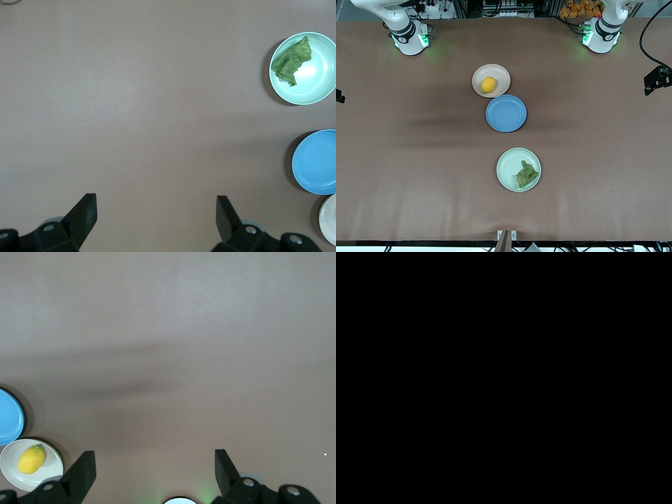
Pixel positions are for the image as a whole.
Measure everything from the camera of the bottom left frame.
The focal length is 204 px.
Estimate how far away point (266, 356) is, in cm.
55.2
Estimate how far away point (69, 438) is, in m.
0.640
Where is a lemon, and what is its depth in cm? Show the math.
Location: (31, 459)
Edge pixels: (23, 453), (40, 466)
Size in pixels = √((40 - 23)² + (466 - 453)²) = 21 px
True size ≈ 6.4 cm
Depth = focal length · true size / size in pixels = 204 · 6.4 / 21 = 62.2 cm
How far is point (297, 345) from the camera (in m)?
0.543
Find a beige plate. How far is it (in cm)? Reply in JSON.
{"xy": [10, 475], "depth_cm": 65.6}
